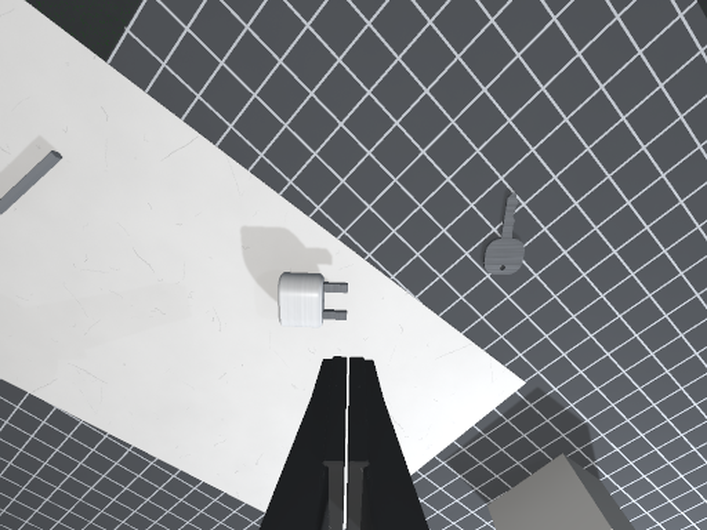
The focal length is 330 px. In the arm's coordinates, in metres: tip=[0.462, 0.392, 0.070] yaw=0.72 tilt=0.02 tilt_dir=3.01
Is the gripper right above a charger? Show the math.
Charger: at (307, 300)
Going straight down, the gripper lands at: (353, 263)
Gap right in the picture: about -0.031 m
Gap up in the picture: about -0.017 m
Picture right, in the arm's axes = (cos(yaw), sin(yaw)) = (cos(0.72), sin(0.72)) = (0.752, 0.659)
Picture up, in the arm's axes = (-sin(yaw), cos(yaw)) = (-0.659, 0.752)
Move = gap right * picture right + gap up * picture up = -0.031 * (0.752, 0.659) + (-0.017) * (-0.659, 0.752) = (-0.012, -0.033) m
New position = tip + move = (0.462, 0.392) + (-0.012, -0.033) = (0.450, 0.359) m
Distance to move = sqrt((-0.012)^2 + (-0.033)^2) = 0.035 m
Lined up (within 0.02 m)? 0.035 >= 0.02, so no
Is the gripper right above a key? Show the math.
Key: at (504, 244)
Going straight down, the gripper lands at: (353, 263)
Gap right in the picture: about 0.106 m
Gap up in the picture: about 0.018 m
Picture right, in the arm's axes = (cos(yaw), sin(yaw)) = (cos(0.72), sin(0.72)) = (0.752, 0.659)
Picture up, in the arm's axes = (-sin(yaw), cos(yaw)) = (-0.659, 0.752)
Move = gap right * picture right + gap up * picture up = 0.106 * (0.752, 0.659) + 0.018 * (-0.659, 0.752) = (0.068, 0.083) m
New position = tip + move = (0.462, 0.392) + (0.068, 0.083) = (0.530, 0.475) m
Distance to move = sqrt(0.068^2 + 0.083^2) = 0.107 m
Lined up (within 0.02 m)? 0.107 >= 0.02, so no
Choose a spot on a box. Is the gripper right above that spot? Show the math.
Box: at (558, 501)
Going straight down, the gripper lands at: (353, 263)
Gap right in the picture: about 0.181 m
Gap up in the picture: about -0.203 m
Picture right, in the arm's axes = (cos(yaw), sin(yaw)) = (cos(0.72), sin(0.72)) = (0.752, 0.659)
Picture up, in the arm's axes = (-sin(yaw), cos(yaw)) = (-0.659, 0.752)
Move = gap right * picture right + gap up * picture up = 0.181 * (0.752, 0.659) + (-0.203) * (-0.659, 0.752) = (0.270, -0.033) m
New position = tip + move = (0.462, 0.392) + (0.270, -0.033) = (0.732, 0.359) m
Distance to move = sqrt(0.270^2 + (-0.033)^2) = 0.272 m
Lined up (within 0.02 m)? 0.272 >= 0.02, so no
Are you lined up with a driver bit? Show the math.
Driver bit: at (29, 180)
Going straight down, the gripper lands at: (353, 263)
Gap right in the picture: about -0.213 m
Gap up in the picture: about 0.056 m
Picture right, in the arm's axes = (cos(yaw), sin(yaw)) = (cos(0.72), sin(0.72)) = (0.752, 0.659)
Picture up, in the arm's axes = (-sin(yaw), cos(yaw)) = (-0.659, 0.752)
Move = gap right * picture right + gap up * picture up = -0.213 * (0.752, 0.659) + 0.056 * (-0.659, 0.752) = (-0.197, -0.098) m
New position = tip + move = (0.462, 0.392) + (-0.197, -0.098) = (0.265, 0.294) m
Distance to move = sqrt((-0.197)^2 + (-0.098)^2) = 0.220 m
Lined up (within 0.02 m)? 0.220 >= 0.02, so no
